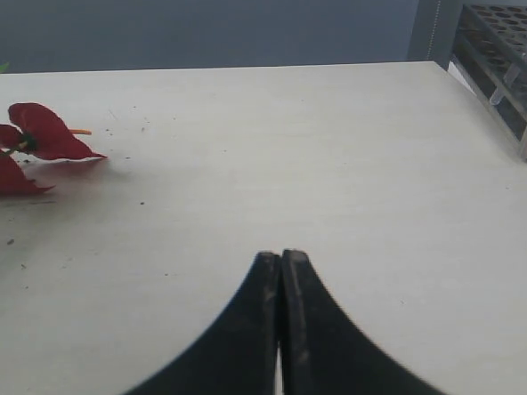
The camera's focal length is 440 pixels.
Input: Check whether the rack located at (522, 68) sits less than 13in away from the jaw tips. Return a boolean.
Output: False
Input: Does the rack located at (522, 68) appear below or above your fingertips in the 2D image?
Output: Above
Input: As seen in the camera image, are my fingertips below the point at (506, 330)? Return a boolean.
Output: False
